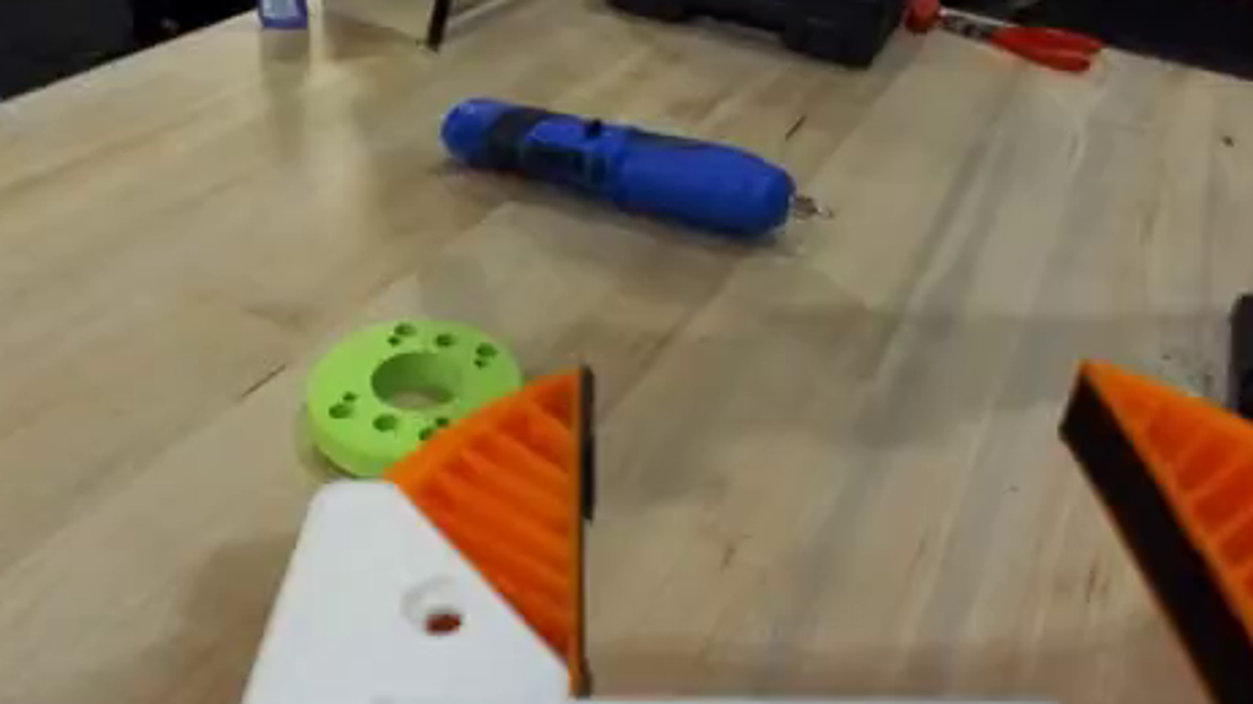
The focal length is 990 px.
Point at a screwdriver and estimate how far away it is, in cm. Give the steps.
Location: (686, 180)
Endpoints: (445, 124), (823, 212)
Apparent size = √((823 - 445)² + (212 - 124)²) = 388 px
Actual size ≈ 23.1 cm
Depth = focal length × actual size / apparent size = 990 × 23.1 / 388 = 58.9 cm
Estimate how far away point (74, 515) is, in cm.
36.6
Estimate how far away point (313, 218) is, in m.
0.54
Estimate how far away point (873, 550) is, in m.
0.39
